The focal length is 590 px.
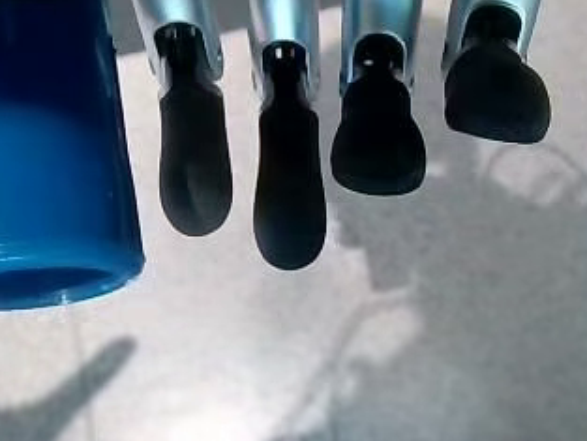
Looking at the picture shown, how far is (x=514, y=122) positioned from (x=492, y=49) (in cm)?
1.7

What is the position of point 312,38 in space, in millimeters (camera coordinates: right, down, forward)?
(5, -45, 143)

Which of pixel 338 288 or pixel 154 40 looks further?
pixel 338 288

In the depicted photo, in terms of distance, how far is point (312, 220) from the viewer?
12.5 centimetres

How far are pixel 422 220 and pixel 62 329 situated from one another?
0.247 meters

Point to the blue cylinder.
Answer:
[19, 184]

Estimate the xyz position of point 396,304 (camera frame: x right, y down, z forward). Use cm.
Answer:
(6.8, 5.5, 39.0)

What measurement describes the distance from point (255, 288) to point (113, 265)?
28.1 centimetres

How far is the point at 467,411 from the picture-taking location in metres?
0.381

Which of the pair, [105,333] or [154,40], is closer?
[154,40]

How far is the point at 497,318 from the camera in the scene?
38.6cm

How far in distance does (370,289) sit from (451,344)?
62 mm

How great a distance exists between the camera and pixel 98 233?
0.368 feet

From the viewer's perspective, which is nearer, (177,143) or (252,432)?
(177,143)

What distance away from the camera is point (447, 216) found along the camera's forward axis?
1.286ft

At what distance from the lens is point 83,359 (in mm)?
392

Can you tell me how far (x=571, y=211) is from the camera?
388 mm

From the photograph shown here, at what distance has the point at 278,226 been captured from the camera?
125 mm
